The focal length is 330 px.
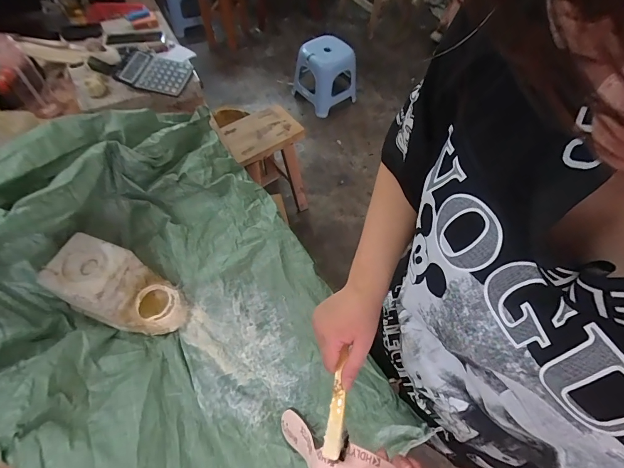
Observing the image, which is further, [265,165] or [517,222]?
[265,165]

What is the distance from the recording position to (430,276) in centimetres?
29.1

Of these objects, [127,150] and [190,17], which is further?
[190,17]

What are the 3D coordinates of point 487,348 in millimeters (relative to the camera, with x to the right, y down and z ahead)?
(129, 84, 245)

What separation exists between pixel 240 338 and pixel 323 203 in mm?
1108

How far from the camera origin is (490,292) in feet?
0.803

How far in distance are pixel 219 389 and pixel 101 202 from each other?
17.00 inches

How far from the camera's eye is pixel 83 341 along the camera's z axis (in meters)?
0.536

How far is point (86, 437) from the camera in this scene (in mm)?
449

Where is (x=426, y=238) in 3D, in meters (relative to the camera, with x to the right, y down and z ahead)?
(0.101, 0.004, 0.294)

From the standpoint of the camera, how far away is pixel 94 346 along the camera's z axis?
55.1 centimetres

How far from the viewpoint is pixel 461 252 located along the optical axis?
25.0 cm

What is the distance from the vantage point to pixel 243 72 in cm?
207.1

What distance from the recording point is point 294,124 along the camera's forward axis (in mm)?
1261

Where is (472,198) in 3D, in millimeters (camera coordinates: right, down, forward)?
(116, -26, 239)

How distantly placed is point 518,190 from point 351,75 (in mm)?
1761

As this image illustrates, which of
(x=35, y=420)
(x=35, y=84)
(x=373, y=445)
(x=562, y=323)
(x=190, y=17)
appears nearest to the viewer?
(x=562, y=323)

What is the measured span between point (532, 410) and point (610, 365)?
7.8 cm

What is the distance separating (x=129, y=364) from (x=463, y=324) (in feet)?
1.717

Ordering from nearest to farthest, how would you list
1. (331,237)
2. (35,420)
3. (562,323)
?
(562,323)
(35,420)
(331,237)

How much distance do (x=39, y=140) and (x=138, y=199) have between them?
180mm

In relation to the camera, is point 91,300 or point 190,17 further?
point 190,17

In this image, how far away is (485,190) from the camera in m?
0.232
